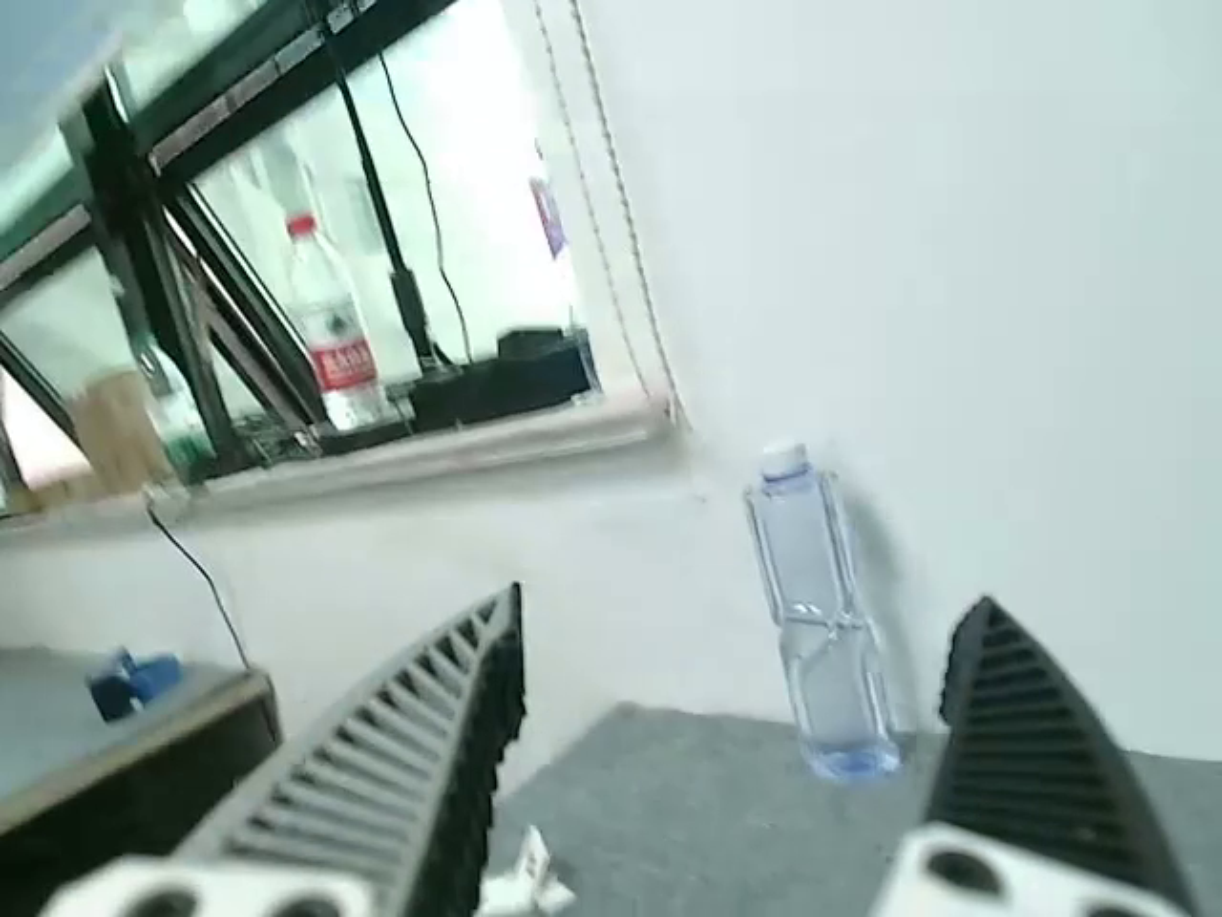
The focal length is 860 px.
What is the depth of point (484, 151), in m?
0.857
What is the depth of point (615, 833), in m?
0.560
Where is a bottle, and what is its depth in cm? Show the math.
Pixel: (825, 633)
Edges: (784, 450), (859, 774)
Size in pixels = sqrt((859 - 784)^2 + (774 - 450)^2) = 333 px
Actual size ≈ 21.5 cm
Distance = focal length * actual size / size in pixels = 860 * 21.5 / 333 = 55.5 cm
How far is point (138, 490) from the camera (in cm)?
137.5
